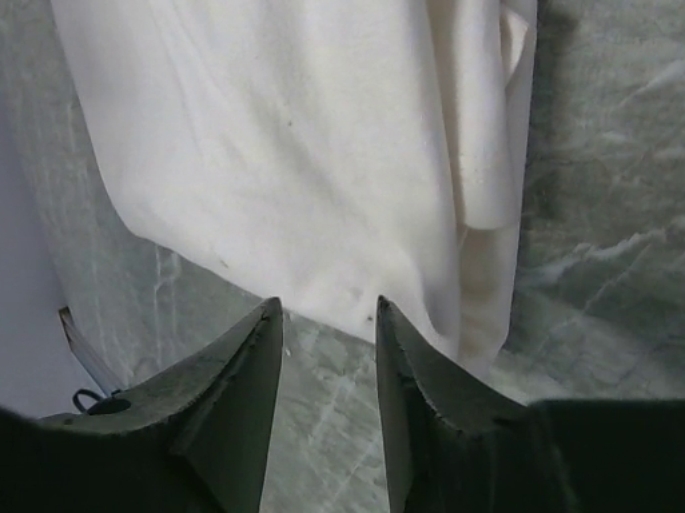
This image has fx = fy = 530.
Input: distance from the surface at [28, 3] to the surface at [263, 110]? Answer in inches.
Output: approx. 13.5 inches
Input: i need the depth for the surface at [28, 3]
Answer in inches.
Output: approx. 15.5 inches
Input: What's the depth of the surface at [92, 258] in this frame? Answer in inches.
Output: approx. 20.4 inches
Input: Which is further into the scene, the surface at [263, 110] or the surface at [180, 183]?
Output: the surface at [180, 183]
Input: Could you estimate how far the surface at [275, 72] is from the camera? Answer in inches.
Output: approx. 6.3 inches
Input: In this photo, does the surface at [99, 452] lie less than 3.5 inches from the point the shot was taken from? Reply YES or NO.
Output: YES
